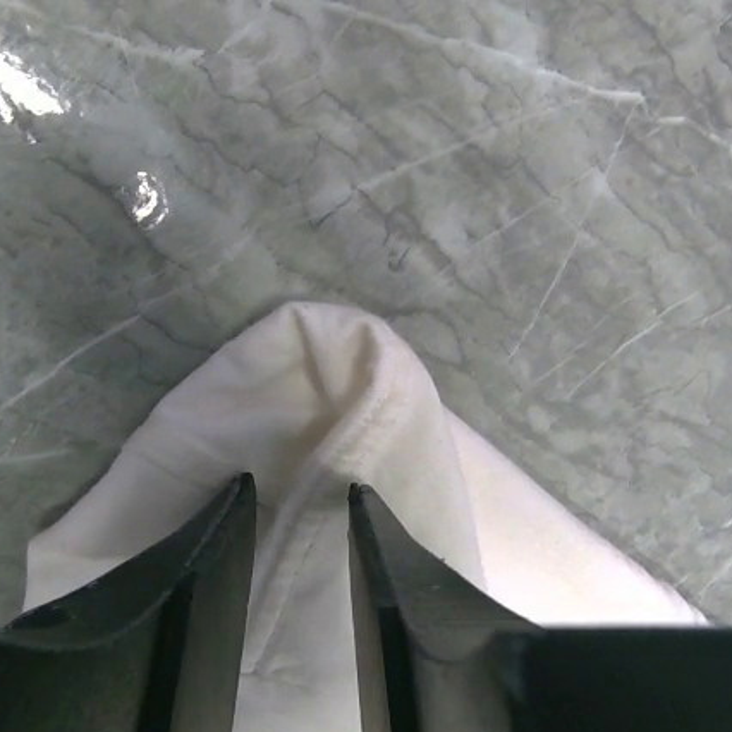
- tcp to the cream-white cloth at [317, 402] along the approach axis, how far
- 0.017 m.
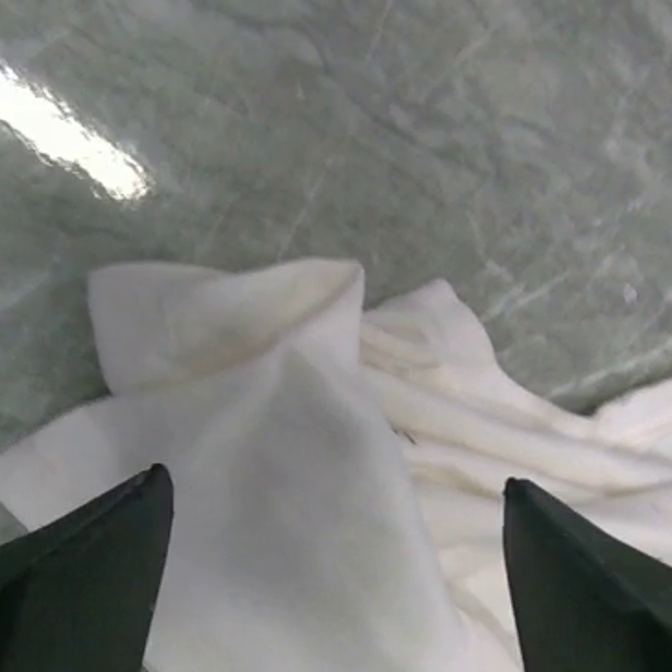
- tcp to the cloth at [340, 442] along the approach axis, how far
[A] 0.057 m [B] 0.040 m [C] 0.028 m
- A
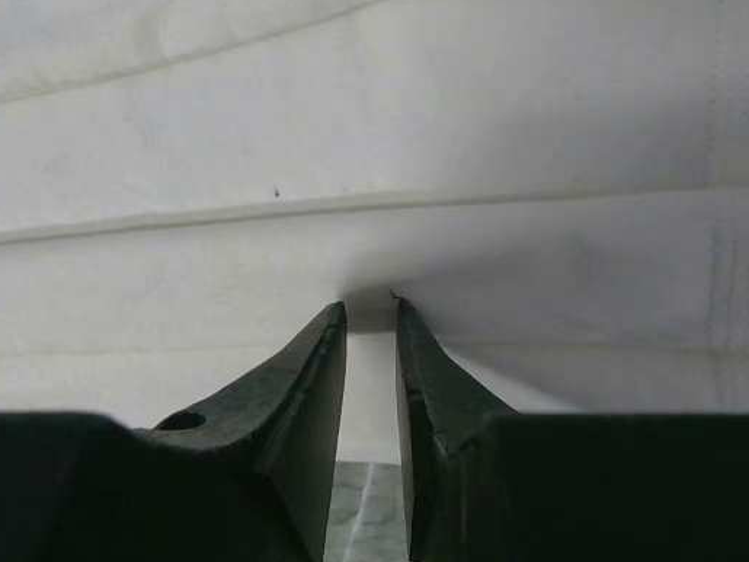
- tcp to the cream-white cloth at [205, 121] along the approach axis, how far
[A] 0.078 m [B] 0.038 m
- B
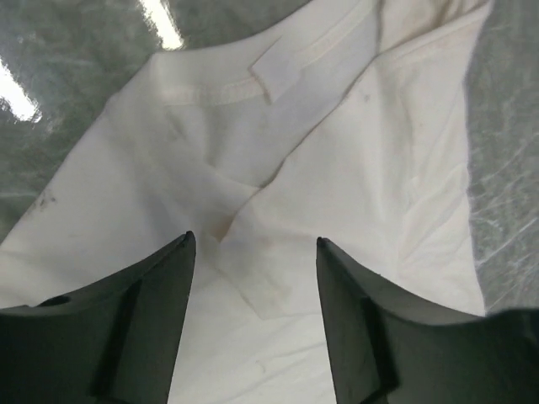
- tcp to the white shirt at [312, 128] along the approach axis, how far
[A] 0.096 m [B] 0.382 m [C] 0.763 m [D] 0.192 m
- A
